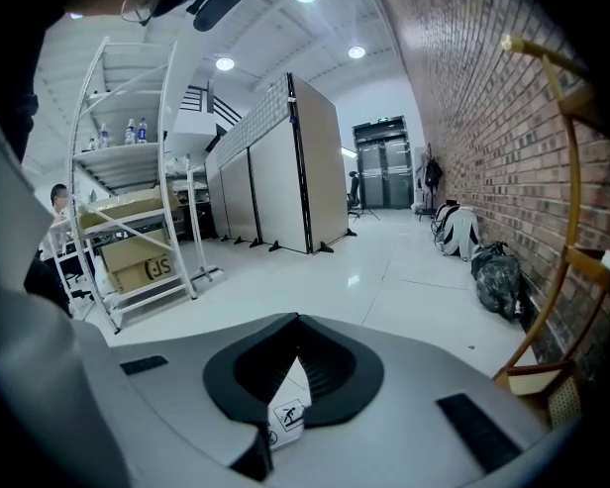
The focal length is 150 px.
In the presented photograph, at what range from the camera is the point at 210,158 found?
7.763 ft

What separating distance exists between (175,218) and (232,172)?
2548 mm

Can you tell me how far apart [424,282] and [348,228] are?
1.297 m

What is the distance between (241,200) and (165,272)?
4.981ft

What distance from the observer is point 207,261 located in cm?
150.2

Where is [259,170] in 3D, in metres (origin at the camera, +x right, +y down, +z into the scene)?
(-0.516, -0.842, 1.566)

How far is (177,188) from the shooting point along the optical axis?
2.640 meters

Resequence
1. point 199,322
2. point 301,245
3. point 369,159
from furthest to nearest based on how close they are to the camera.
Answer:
point 369,159 > point 301,245 > point 199,322

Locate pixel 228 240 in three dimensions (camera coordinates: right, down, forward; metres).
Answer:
(-1.375, -0.065, 2.500)

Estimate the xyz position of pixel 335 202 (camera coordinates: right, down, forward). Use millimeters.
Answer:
(341, -467, 1630)

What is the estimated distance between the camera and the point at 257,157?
1.528 metres

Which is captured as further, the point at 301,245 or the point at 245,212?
the point at 245,212

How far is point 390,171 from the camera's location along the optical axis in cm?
432.9

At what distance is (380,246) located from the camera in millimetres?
1429

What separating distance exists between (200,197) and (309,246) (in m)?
3.615

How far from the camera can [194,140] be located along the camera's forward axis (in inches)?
98.65

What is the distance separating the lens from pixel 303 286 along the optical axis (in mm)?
916

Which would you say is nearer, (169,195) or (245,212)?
(169,195)

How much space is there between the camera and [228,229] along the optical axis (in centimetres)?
250.0

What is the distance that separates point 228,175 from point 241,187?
456 mm

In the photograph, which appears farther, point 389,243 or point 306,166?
point 389,243

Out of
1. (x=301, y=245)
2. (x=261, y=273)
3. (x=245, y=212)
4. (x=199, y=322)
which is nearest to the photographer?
(x=199, y=322)

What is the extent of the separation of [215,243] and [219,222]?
535 millimetres
